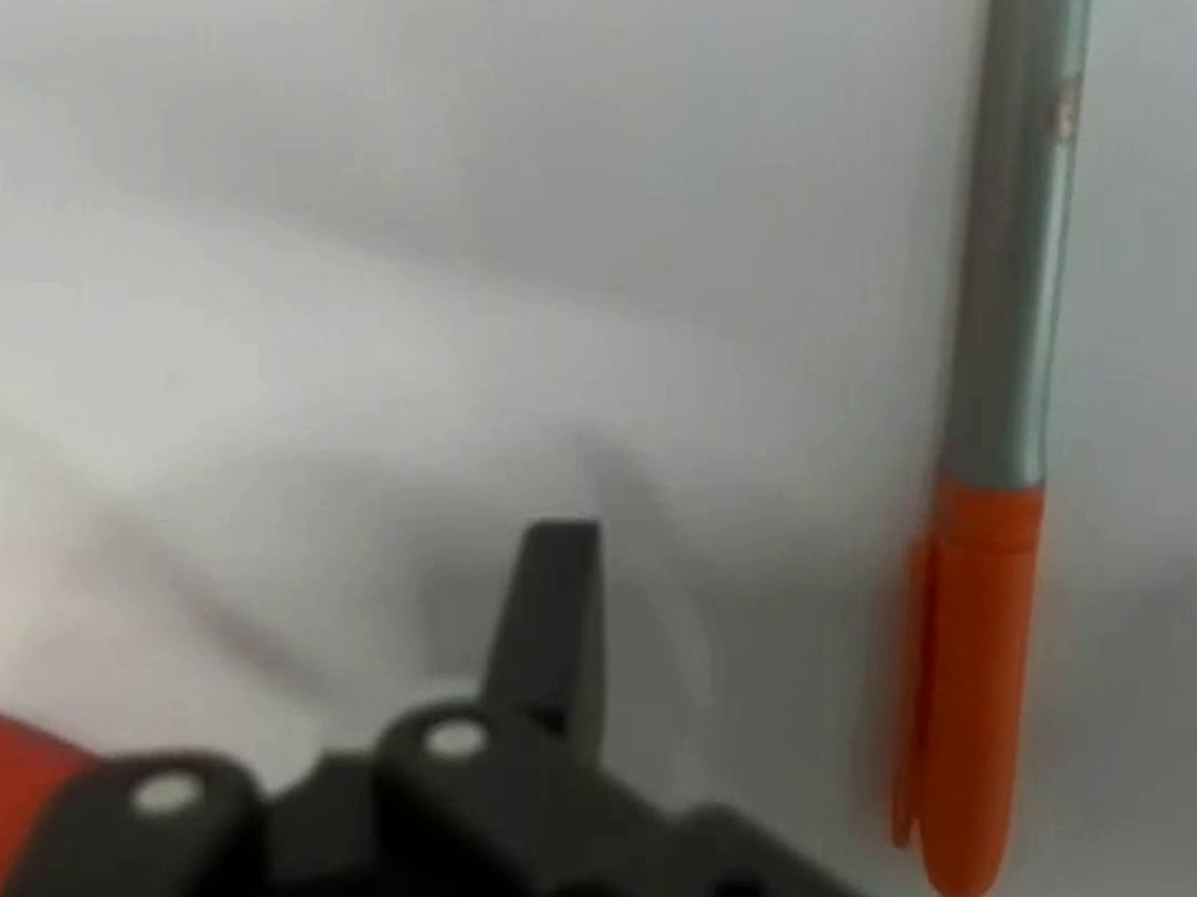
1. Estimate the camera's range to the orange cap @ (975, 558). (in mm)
Somewhere near 204 mm.
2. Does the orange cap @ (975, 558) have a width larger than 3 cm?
no
